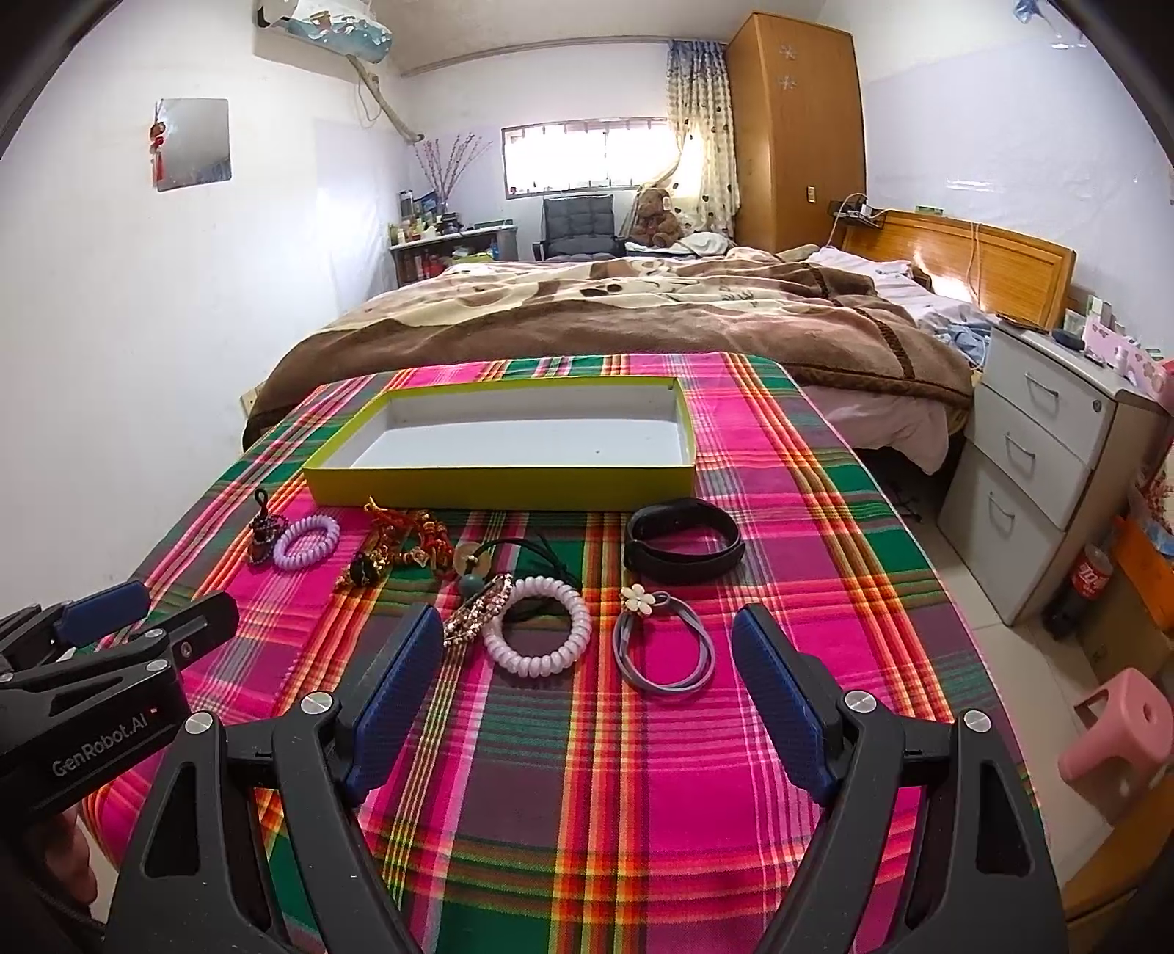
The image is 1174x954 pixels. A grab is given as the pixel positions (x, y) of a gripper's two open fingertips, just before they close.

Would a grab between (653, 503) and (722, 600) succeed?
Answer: No

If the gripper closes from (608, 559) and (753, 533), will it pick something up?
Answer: Yes

